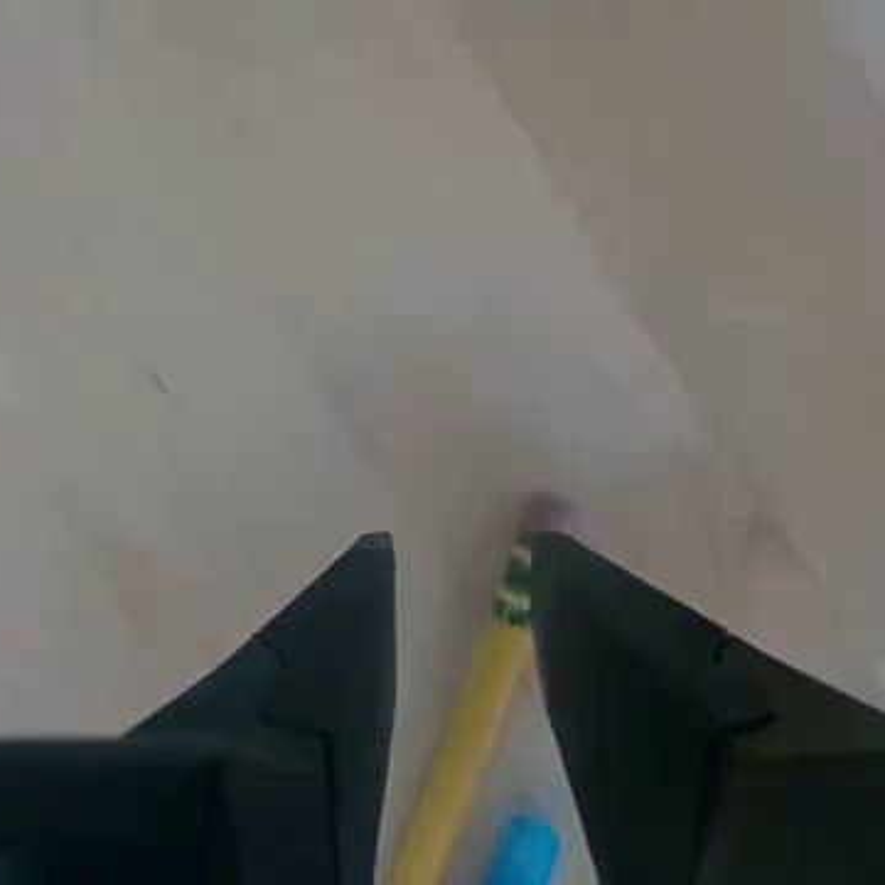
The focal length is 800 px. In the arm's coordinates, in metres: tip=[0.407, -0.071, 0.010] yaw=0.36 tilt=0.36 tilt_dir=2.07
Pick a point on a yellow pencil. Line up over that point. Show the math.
Yellow pencil: pixel (473, 701)
Where the gripper would land: (468, 570)
Error right in the image ≈ 0.001 m
Error up in the image ≈ -0.020 m
Image right, in the arm's axes = (cos(yaw), sin(yaw)) = (cos(0.36), sin(0.36)) = (0.936, 0.352)
Image up, in the arm's axes = (-sin(yaw), cos(yaw)) = (-0.352, 0.936)
Move = error right × image right + error up × image up = 0.001 × (0.936, 0.352) + (-0.020) × (-0.352, 0.936) = (0.008, -0.018) m
New position = tip + move = (0.407, -0.071) + (0.008, -0.018) = (0.415, -0.089) m
Length of the move = √(0.008² + (-0.018)²) = 0.01970 m
Lined up before the move (within 0.02 m)? 0.01970 < 0.02, so yes
